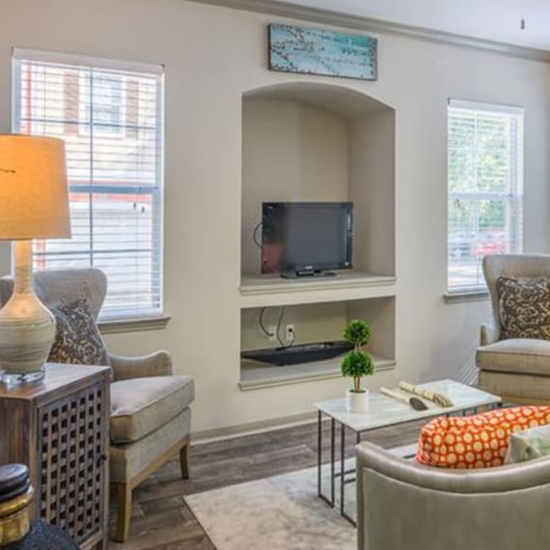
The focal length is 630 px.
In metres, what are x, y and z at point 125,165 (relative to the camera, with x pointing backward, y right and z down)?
(-3.97, -0.88, -0.64)

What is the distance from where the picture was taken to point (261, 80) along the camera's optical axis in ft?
14.1

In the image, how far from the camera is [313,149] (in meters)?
5.20

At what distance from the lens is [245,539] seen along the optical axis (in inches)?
107

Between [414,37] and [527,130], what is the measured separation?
133cm

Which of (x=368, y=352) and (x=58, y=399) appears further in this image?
(x=368, y=352)

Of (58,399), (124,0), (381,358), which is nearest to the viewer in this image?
(58,399)

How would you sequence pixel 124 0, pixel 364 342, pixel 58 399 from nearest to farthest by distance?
pixel 58 399, pixel 364 342, pixel 124 0

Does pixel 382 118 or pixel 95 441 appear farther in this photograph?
pixel 382 118

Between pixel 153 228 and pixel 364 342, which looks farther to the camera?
pixel 153 228

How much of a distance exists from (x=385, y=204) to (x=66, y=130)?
7.54 feet

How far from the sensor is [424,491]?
158 centimetres

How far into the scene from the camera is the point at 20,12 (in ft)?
12.1

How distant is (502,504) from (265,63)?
356cm

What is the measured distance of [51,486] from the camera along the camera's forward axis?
2328 millimetres

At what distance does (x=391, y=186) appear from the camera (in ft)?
15.8

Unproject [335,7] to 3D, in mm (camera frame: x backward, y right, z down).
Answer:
(-4350, 415, -1775)

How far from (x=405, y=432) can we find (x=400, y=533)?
2517 mm

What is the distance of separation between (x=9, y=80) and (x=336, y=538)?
2.92 metres

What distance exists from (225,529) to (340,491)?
61 cm

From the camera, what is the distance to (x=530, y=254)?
4.89m

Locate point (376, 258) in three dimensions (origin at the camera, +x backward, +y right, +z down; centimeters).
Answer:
(-501, 81, -13)

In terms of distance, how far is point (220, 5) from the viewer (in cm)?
416
